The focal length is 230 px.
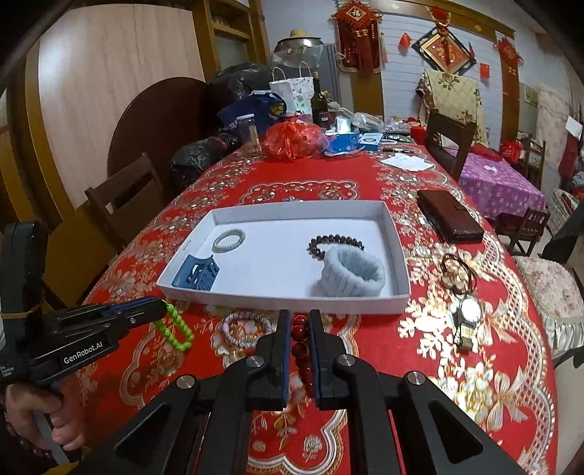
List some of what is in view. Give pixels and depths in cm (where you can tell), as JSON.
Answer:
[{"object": "pale blue wristband", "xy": [353, 275]}, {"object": "wristwatch", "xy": [467, 314], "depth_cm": 19.9}, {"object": "silver coil bracelet", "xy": [229, 240]}, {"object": "white tray", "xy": [280, 301], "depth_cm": 24.7}, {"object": "dark hair tie", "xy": [456, 270]}, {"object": "black bead bracelet", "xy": [334, 239]}]

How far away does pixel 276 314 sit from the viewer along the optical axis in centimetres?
26.5

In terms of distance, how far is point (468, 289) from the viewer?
0.23 meters

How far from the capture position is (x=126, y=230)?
73.4cm

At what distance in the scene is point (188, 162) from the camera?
33.47 inches

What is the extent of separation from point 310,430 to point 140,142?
1.30 m

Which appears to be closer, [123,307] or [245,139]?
[123,307]

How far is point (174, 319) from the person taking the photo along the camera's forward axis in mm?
204

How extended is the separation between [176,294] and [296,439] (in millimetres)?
242

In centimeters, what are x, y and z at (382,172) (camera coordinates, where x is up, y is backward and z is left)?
(23.7, -54.6, -24.1)

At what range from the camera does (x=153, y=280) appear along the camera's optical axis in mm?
348

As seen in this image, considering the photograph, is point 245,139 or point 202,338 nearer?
point 202,338

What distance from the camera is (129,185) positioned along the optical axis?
757mm

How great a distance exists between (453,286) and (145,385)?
0.41 metres

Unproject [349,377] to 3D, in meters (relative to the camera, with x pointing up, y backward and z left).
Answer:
(-0.040, -0.068, -0.019)

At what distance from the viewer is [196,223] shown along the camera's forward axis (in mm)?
476

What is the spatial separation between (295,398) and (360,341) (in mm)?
91

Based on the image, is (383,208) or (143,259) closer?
(383,208)
